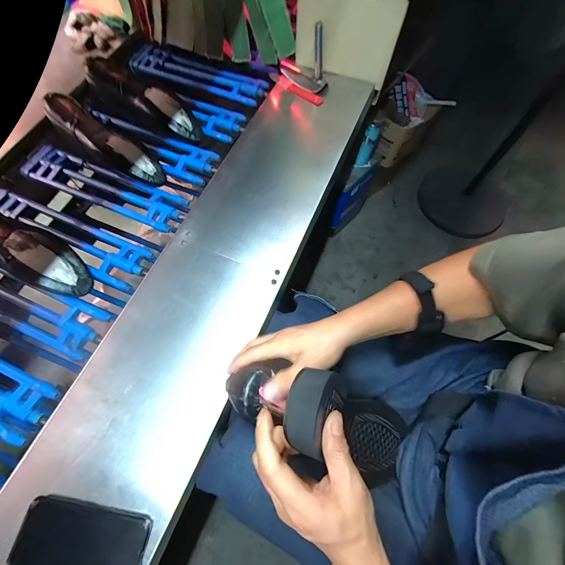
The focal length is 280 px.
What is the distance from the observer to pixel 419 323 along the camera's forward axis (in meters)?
0.346

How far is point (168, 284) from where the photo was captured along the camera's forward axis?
0.515 meters

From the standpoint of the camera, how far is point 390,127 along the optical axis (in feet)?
4.261

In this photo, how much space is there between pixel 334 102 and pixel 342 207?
56.2 cm

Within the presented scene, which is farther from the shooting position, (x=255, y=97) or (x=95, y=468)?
(x=255, y=97)

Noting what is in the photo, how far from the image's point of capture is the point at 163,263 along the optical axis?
0.534 m

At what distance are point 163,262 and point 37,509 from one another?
1.274 ft

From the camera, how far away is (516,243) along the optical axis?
30.1 cm

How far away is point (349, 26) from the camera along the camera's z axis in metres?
0.712

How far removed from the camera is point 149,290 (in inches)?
19.88

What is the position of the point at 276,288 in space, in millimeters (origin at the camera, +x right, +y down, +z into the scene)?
(-11, 11, 510)

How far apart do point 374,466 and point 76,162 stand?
2.926ft

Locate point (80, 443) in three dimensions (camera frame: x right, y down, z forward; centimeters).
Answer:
(-29.9, 23.8, 41.9)

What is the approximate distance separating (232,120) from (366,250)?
38.75 inches

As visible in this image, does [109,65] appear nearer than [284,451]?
No

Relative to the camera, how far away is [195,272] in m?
0.525

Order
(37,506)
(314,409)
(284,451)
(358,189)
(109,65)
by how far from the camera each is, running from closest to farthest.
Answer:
(314,409) < (284,451) < (37,506) < (109,65) < (358,189)

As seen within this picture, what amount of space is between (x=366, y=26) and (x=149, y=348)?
85.4cm

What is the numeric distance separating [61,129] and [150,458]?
71.7cm

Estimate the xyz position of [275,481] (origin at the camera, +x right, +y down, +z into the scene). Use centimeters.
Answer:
(-0.5, 15.6, 22.2)

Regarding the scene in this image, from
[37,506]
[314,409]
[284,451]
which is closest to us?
[314,409]

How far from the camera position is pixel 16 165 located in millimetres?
689
